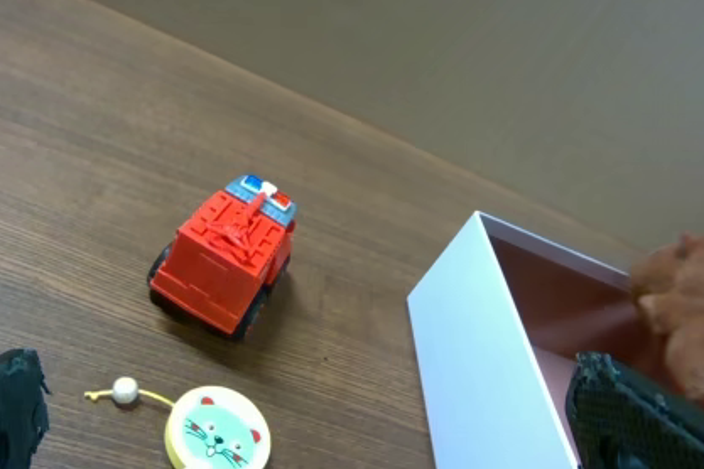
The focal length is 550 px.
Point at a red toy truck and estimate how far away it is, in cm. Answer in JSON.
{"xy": [218, 267], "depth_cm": 27.0}
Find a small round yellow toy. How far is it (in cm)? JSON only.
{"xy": [215, 427], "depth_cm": 25.7}
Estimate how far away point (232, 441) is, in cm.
25.5
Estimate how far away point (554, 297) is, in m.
0.40
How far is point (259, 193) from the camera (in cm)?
31.2
